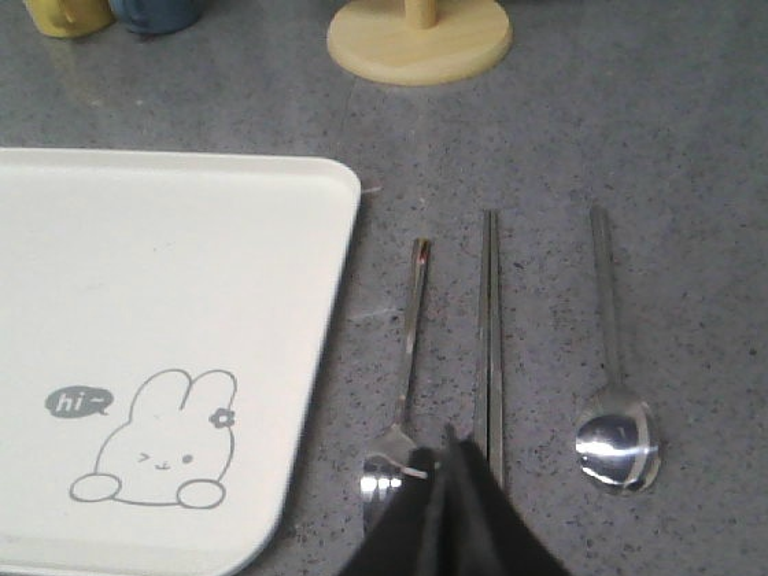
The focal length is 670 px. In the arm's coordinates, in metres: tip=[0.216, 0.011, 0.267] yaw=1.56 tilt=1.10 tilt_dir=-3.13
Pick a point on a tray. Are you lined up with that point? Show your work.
Tray: pixel (169, 280)
Going straight down, the gripper lands: below the picture
Gap right in the picture ≈ -0.158 m
Gap up in the picture ≈ 0.211 m
Picture right, in the arm's axes = (cos(yaw), sin(yaw)) = (cos(1.56), sin(1.56)) = (0.011, 1.000)
Picture up, in the arm's axes = (-sin(yaw), cos(yaw)) = (-1.000, 0.011)
Move = gap right × picture right + gap up × picture up = -0.158 × (0.011, 1.000) + 0.211 × (-1.000, 0.011) = (-0.213, -0.156) m
Goal = tip + move = (0.216, 0.011) + (-0.213, -0.156) = (0.003, -0.145) m
Length of the move = √((-0.213)² + (-0.156)²) = 0.264 m
Lined up (within 0.02 m)? 0.264 ≥ 0.02, so no
